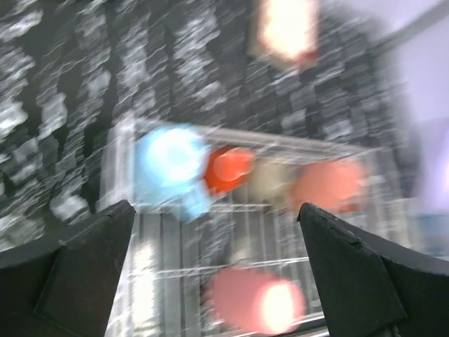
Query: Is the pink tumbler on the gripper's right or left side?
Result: right
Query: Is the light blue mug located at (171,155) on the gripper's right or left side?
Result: left
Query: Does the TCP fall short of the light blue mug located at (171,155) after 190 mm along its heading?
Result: no
